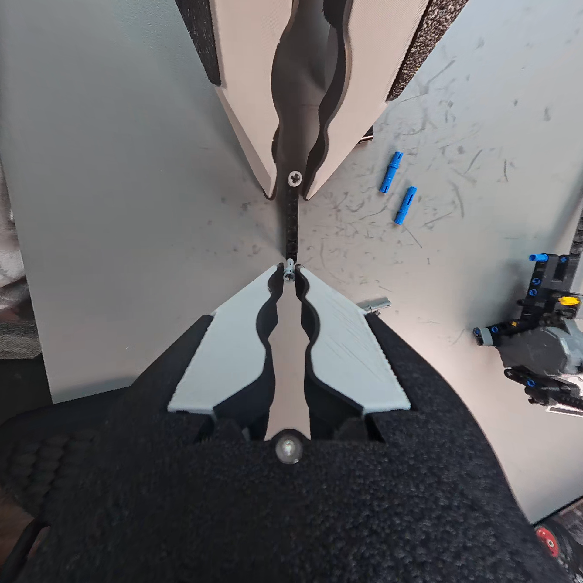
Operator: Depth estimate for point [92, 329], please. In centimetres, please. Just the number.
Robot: 17.7
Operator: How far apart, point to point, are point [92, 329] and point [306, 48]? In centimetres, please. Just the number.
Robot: 22.4
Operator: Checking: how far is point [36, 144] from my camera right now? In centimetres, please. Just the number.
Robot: 13.7
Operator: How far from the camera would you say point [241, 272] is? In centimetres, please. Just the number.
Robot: 17.2
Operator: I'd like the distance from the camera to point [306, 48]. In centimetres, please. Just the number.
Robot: 13.1
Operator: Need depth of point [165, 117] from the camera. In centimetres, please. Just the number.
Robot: 13.7
